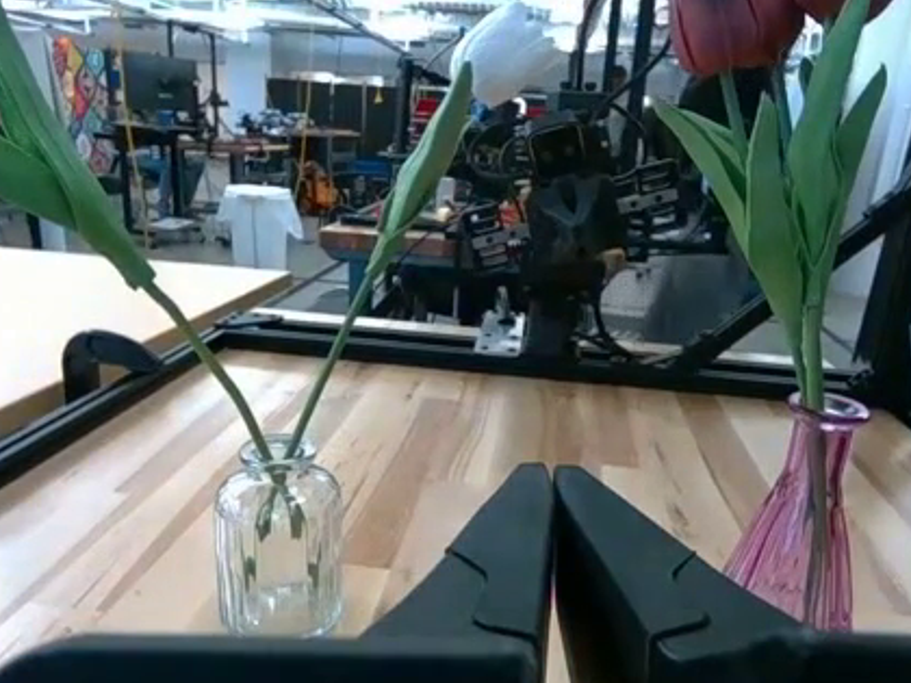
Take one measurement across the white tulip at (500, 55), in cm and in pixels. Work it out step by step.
Physical span ≈ 3.5 cm
Edges: (477, 25), (524, 87)
Span in the image = √((524 − 477)² + (87 − 25)²) = 78 px
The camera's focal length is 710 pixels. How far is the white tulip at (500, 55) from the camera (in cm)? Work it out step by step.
Depth = focal length × physical span ÷ span in the image = 710 × 3.5 ÷ 78 = 31.9 cm
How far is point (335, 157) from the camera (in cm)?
511.7
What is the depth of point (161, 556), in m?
0.418
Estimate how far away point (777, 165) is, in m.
0.268
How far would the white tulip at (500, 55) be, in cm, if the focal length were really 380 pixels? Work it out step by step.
Depth = focal length × physical span ÷ span in the image = 380 × 3.5 ÷ 78 = 17.1 cm
